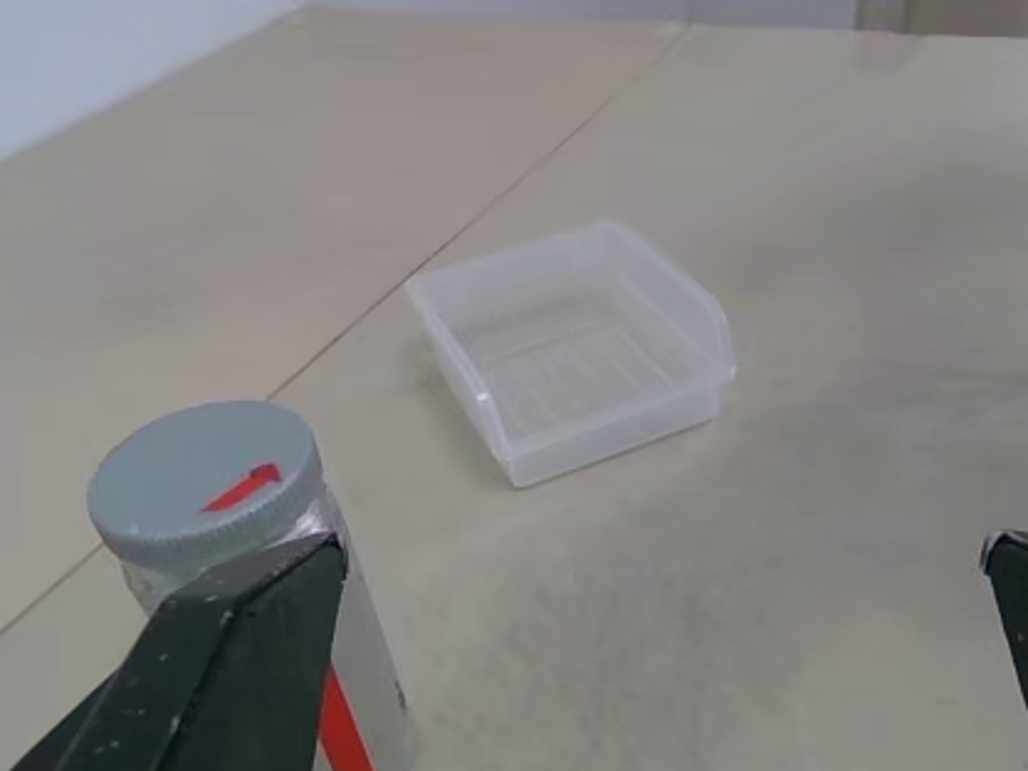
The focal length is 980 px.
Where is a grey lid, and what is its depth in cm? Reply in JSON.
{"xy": [213, 480], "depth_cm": 19.8}
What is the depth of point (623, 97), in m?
0.642
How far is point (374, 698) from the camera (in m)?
0.247
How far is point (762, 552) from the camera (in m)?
0.315
